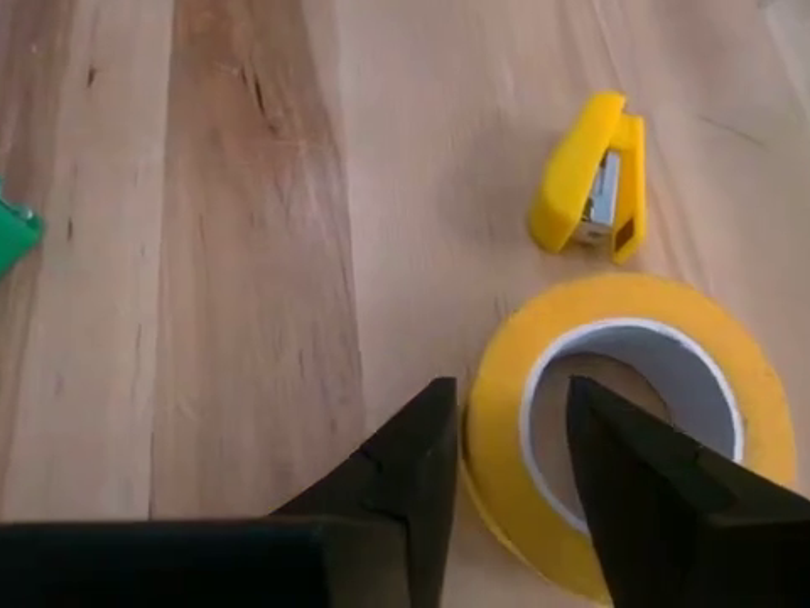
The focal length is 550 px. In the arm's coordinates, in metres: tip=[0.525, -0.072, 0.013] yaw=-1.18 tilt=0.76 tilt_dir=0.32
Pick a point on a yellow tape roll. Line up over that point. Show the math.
Yellow tape roll: at (496, 409)
Spot straight below the gripper: (520, 396)
Error right in the picture ~ -0.006 m
Error up in the picture ~ -0.004 m
Picture right, in the arm's axes = (cos(yaw), sin(yaw)) = (cos(-1.18), sin(-1.18)) = (0.381, -0.925)
Picture up, in the arm's axes = (-sin(yaw), cos(yaw)) = (0.925, 0.381)
Move = error right * picture right + error up * picture up = -0.006 * (0.381, -0.925) + (-0.004) * (0.925, 0.381) = (-0.006, 0.004) m
Target = tip + move = (0.525, -0.072) + (-0.006, 0.004) = (0.519, -0.068) m
Length of the move = sqrt((-0.006)**2 + 0.004**2) = 0.007 m
Lined up before moving (within 0.02 m)? 0.007 < 0.02, so yes
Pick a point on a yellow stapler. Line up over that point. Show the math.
Yellow stapler: at (596, 174)
Spot straight below the gripper: (520, 396)
Error right in the picture ~ 0.020 m
Error up in the picture ~ 0.053 m
Picture right, in the arm's axes = (cos(yaw), sin(yaw)) = (cos(-1.18), sin(-1.18)) = (0.381, -0.925)
Picture up, in the arm's axes = (-sin(yaw), cos(yaw)) = (0.925, 0.381)
Move = error right * picture right + error up * picture up = 0.020 * (0.381, -0.925) + 0.053 * (0.925, 0.381) = (0.057, 0.002) m
Target = tip + move = (0.525, -0.072) + (0.057, 0.002) = (0.582, -0.070) m
Length of the move = sqrt(0.057**2 + 0.002**2) = 0.057 m
Lined up before moving (within 0.02 m)? 0.057 >= 0.02, so no
